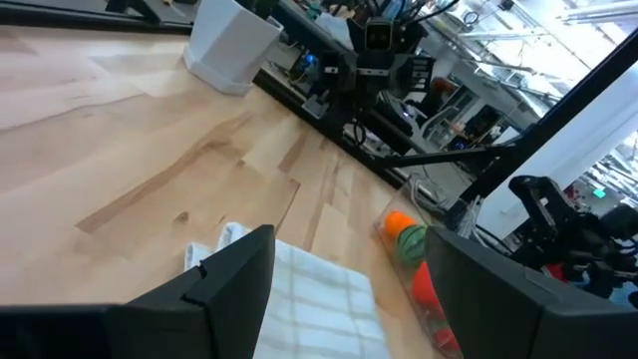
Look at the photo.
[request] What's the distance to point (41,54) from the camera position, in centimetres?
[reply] Depth: 27.6 cm.
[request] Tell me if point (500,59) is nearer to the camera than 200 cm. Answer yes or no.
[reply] no
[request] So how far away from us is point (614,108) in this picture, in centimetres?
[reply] Approximately 251.4 cm.
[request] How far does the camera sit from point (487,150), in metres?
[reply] Looks like 0.705 m.
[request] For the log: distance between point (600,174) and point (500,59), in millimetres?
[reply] My estimate is 1675 mm.
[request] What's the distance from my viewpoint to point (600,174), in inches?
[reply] The camera is 122.5 in from point (600,174).
